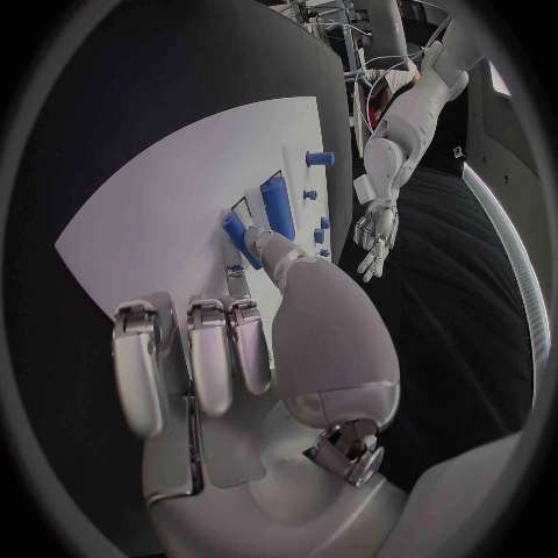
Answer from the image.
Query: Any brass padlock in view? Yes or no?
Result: no
Query: i need the depth for the block at [278, 204]
Use a full sentence.
Result: The distance between the camera and the block at [278, 204] comes out to 0.149 m.
